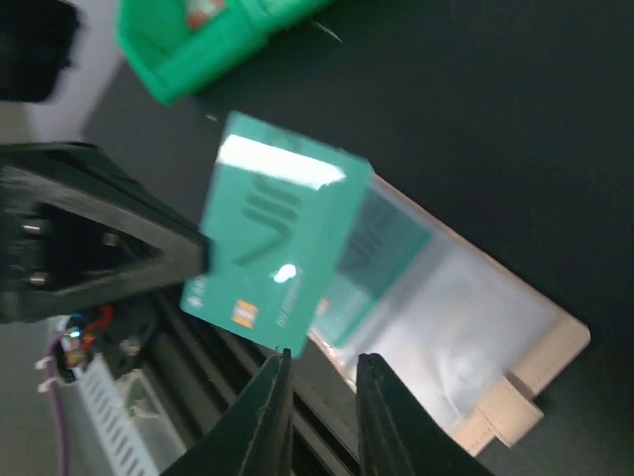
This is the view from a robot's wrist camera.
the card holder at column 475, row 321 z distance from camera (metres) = 0.190
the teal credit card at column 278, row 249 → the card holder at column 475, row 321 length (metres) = 0.109
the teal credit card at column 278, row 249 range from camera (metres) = 0.147
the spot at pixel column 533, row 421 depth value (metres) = 0.168
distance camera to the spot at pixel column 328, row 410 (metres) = 0.228
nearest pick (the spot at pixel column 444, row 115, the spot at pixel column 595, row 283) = spot at pixel column 595, row 283
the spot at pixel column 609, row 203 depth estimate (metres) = 0.179
